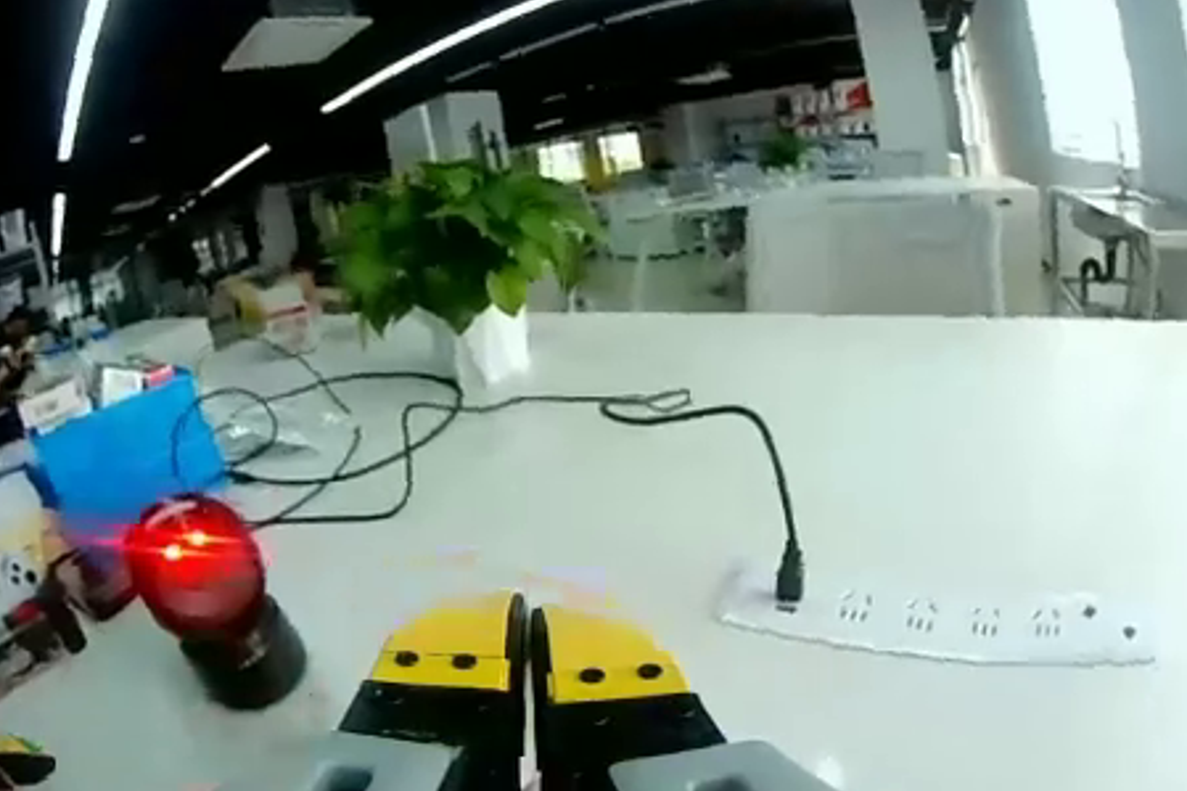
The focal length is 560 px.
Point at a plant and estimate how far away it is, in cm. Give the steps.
Pixel: (456, 247)
Opposite edges: (435, 162), (488, 309)
Apparent size = √((488 − 435)² + (309 − 162)²) = 156 px
True size ≈ 19.6 cm
Distance from the camera = focal length × true size / apparent size = 560 × 19.6 / 156 = 70.4 cm
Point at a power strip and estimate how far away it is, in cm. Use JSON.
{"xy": [958, 623], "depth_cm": 22.2}
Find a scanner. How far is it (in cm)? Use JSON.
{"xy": [204, 591], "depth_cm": 24.9}
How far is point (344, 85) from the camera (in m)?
4.82
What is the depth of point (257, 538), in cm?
46.2
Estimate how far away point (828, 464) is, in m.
0.42
